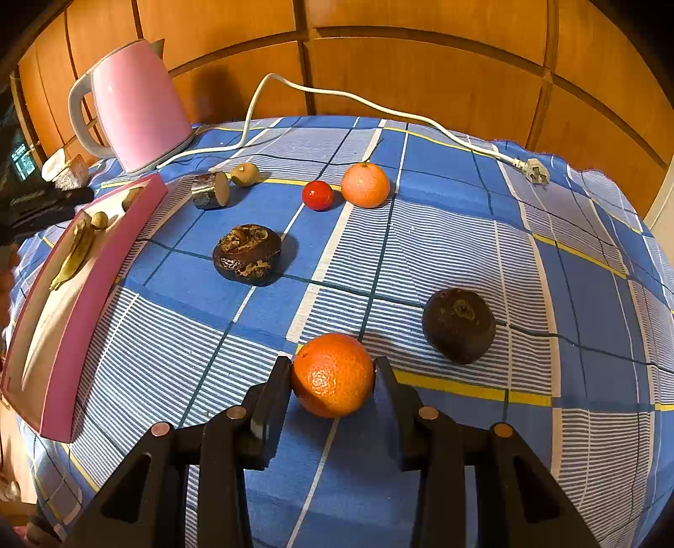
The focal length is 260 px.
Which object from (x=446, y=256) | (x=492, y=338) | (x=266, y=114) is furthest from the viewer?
(x=266, y=114)

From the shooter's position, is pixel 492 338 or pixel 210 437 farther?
pixel 492 338

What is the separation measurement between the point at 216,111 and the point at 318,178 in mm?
371

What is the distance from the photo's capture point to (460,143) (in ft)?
0.91

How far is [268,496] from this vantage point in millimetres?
93

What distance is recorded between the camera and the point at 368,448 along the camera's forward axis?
0.353 feet

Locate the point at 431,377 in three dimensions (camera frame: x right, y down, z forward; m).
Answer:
(0.054, 0.044, 0.127)

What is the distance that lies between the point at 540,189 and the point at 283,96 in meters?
0.43

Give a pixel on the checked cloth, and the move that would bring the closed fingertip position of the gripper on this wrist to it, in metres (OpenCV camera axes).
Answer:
[464,236], offset (0.104, -0.083, 0.055)

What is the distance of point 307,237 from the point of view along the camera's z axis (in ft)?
0.63

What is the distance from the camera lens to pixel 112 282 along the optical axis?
17.1 centimetres

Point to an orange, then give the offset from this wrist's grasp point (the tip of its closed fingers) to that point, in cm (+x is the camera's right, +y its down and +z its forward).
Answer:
(333, 374), offset (0.0, -0.5, -2.9)

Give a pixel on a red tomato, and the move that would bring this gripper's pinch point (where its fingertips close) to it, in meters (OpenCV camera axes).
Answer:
[317, 195], offset (-0.013, -0.116, 0.068)

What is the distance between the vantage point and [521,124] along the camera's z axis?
0.26 meters

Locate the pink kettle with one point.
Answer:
[139,106]

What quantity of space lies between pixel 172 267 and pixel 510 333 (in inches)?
9.87

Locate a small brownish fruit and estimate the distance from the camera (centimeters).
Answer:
[244,174], 22.4 centimeters

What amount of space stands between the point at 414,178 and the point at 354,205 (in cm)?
7.5

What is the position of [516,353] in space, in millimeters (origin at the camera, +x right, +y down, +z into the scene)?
(114, 36, 128)

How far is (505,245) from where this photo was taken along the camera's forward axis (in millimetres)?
177

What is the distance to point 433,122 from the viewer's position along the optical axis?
0.934 feet

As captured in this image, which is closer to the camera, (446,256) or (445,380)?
(445,380)
